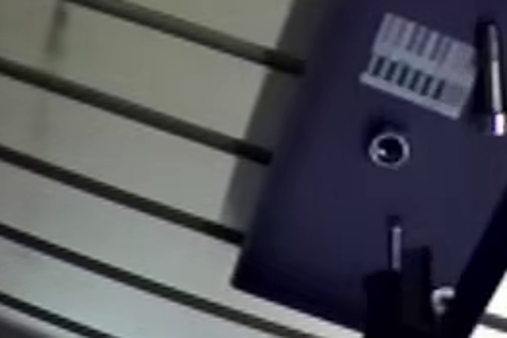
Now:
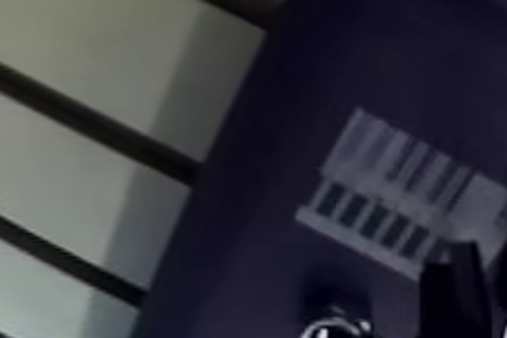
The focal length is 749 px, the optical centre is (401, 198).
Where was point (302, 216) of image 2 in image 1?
[363, 78]
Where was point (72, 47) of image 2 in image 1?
[226, 3]
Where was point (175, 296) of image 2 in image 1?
[292, 147]
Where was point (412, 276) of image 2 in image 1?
[429, 107]
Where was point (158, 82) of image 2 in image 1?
[278, 17]
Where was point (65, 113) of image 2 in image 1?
[219, 45]
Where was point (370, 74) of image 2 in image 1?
out of view
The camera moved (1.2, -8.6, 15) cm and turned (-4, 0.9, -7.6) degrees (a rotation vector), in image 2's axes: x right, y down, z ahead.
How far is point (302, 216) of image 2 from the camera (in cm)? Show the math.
In image 1: (363, 78)
Lens distortion: small
Without the rotation = (363, 78) rotated by (4, -0.9, 7.6) degrees = (371, 19)
Shift in y = 19 - 216 = -197 px
Pixels from centre = 19 - 198 = -179 px
Depth = (focal length * move down - pixels from centre * move ahead) / shift = (749 * (-8.6) - (-179) * 15) / (-197) = (-6441.4 - (-2685)) / (-197) = -3756.4 / (-197) = 19.1 cm
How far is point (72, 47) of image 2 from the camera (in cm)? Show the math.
In image 1: (226, 3)
Lens distortion: too large to triangulate
Depth by eye: about 17.7 cm
